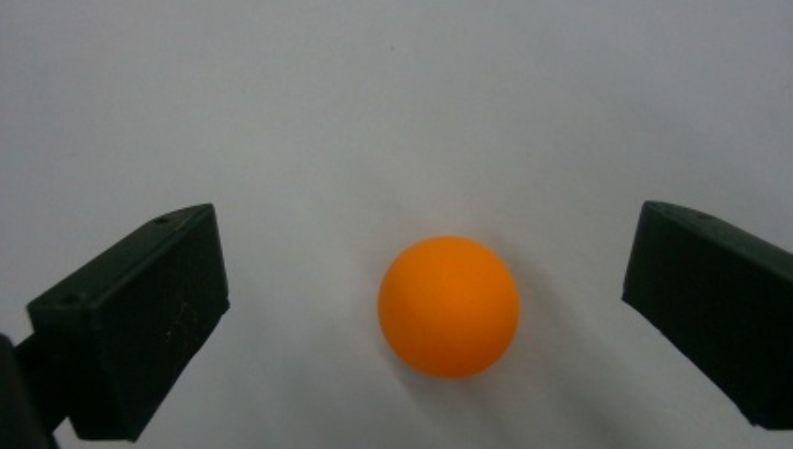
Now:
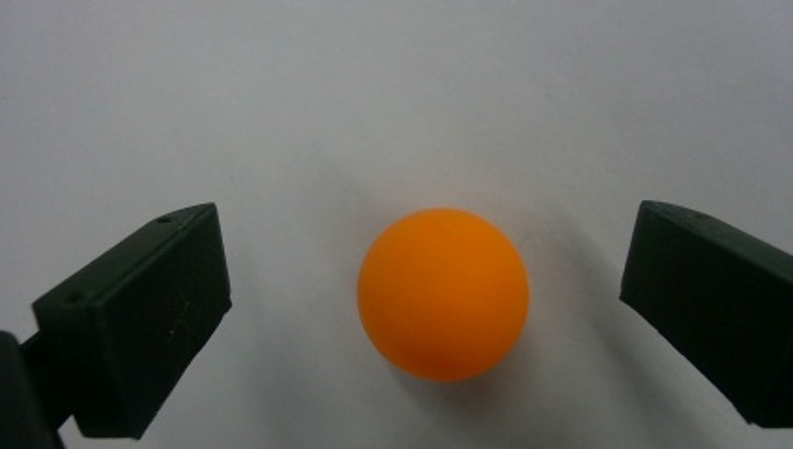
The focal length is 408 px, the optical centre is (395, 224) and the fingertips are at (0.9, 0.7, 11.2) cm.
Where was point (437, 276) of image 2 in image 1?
[444, 288]
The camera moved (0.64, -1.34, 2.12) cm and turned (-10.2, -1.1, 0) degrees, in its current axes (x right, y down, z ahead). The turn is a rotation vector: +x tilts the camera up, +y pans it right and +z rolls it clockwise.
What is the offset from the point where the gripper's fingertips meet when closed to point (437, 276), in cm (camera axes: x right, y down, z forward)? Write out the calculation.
Same point in image 1: (444, 288)
Lens distortion: small
Corrected for the turn = (444, 288) rotated by (10.2, 1.1, 0) degrees = (451, 215)
Shift in y = 215 − 276 = -61 px
Pixels from centre = 215 − 224 = -9 px
Depth = (focal length × move down − pixels from centre × move ahead) ÷ shift = (408 × (-1.34) − (-9) × 2.12) ÷ (-61) = (-546.72 − (-19.08)) ÷ (-61) = -527.64 ÷ (-61) = 8.6 cm
Right of the camera = (x − centre x) × depth ÷ focal length = (437 − 395) × 8.6 ÷ 408 = 0.9 cm
Down from the camera = (y − centre y) × depth ÷ focal length = (276 − 224) × 8.6 ÷ 408 = 1.1 cm
Offset = (right, down, depth) − fingertips = (0.9, 1.1, 8.6) − (0.9, 0.7, 11.2) = (0.0, 0.4, -2.6) cm
Is that point where the fingertips would close? maybe
